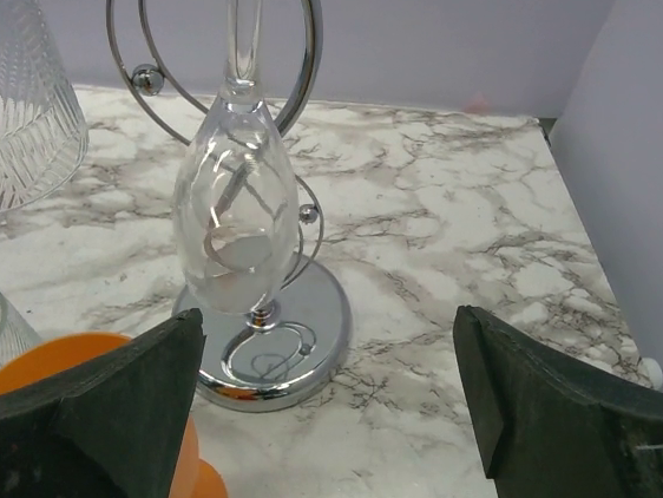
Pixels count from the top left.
1. How far back is the point at (x=524, y=282) relative to the point at (x=584, y=374), as seen by the camera?
A: 13.8 inches
B: 8.0 inches
C: 23.8 inches
A: 13.8 inches
2. Please give distance of the point at (x=635, y=287) from the point at (x=282, y=373).
A: 3.2 inches
B: 1.5 inches
C: 14.4 inches
D: 6.8 inches
C: 14.4 inches
3. Straight-line distance, the point at (x=564, y=131) to the point at (x=524, y=282)?
A: 5.6 inches
B: 2.7 inches
C: 23.3 inches
D: 11.4 inches
D: 11.4 inches
4. I need to know: is the point at (x=282, y=373) over 30 inches from the camera?
A: Yes
B: No
B: No
5. The point at (x=621, y=262) is how far from the camera?
A: 4.4 inches
B: 9.1 inches
C: 18.8 inches
C: 18.8 inches
